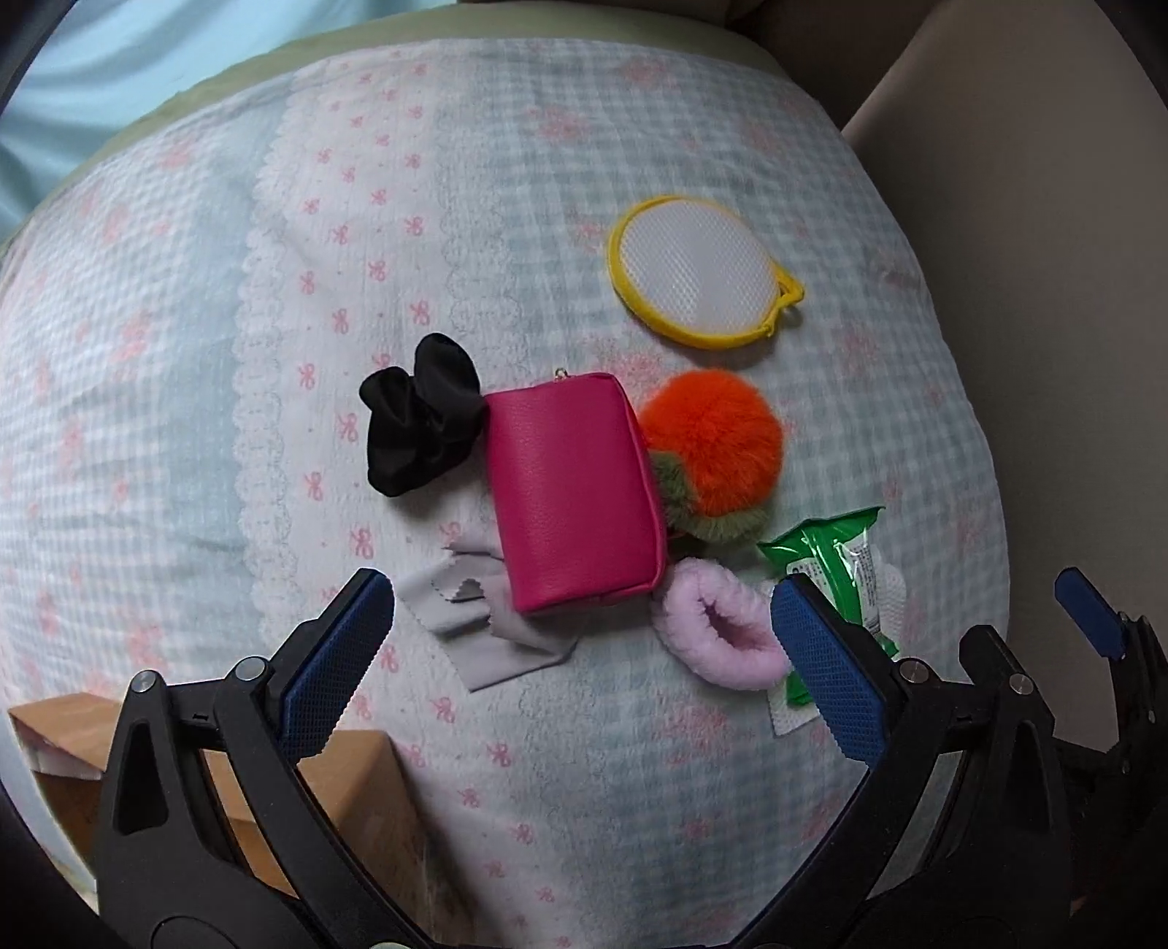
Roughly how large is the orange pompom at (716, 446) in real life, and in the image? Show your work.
True size ≈ 8.0 cm
Endpoints: (695, 370), (743, 540)
Size in pixels = √((743 - 695)² + (540 - 370)²) = 177 px
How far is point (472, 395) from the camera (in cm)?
19.4
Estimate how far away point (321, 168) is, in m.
0.234
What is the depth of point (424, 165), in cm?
24.5
